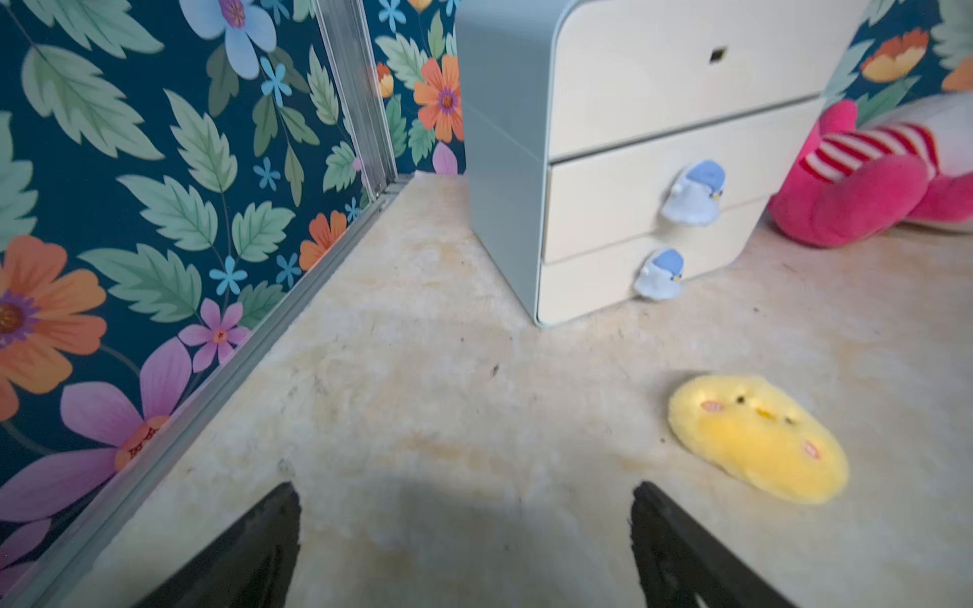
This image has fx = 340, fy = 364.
**Question:** Estimate depth: the yellow chick.
a. 101 mm b. 154 mm
**Answer:** b

**Question:** In which direction and by how much should the end effector translate sideways to align with the yellow chick?
a. 118 mm right b. 118 mm left
**Answer:** a

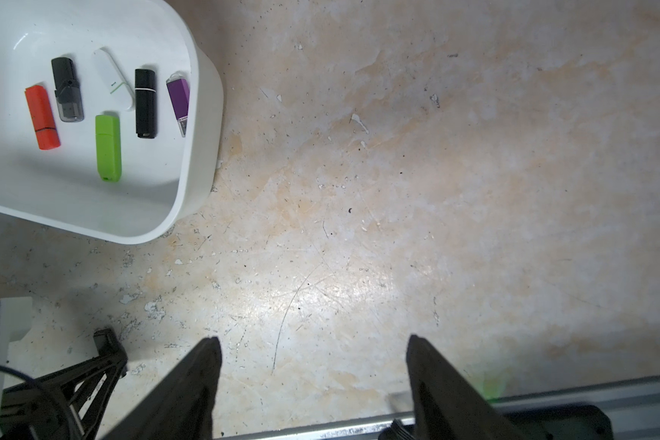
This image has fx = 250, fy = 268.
**Question:** Estimate depth: the red drive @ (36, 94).
a. 244 mm b. 170 mm c. 119 mm d. 351 mm
**Answer:** a

**Question:** In which direction and by how much should the end effector translate sideways to align with the red drive?
a. 258 mm right b. 258 mm left
**Answer:** b

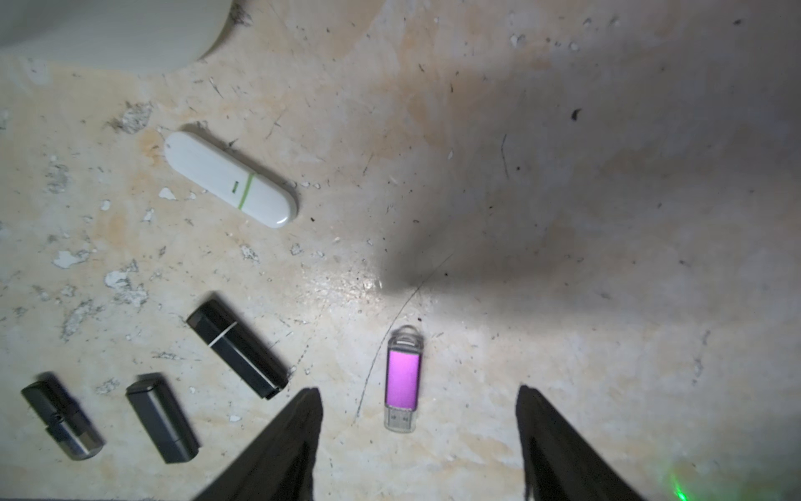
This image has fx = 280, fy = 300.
**Question:** Estimate depth: the dark usb flash drive @ (151, 399).
a. 261 mm b. 95 mm c. 158 mm
**Answer:** c

**Question:** In which direction and by how much should the end effector translate sideways to align with the dark usb flash drive @ (151, 399)?
a. 144 mm left b. 144 mm right
**Answer:** a

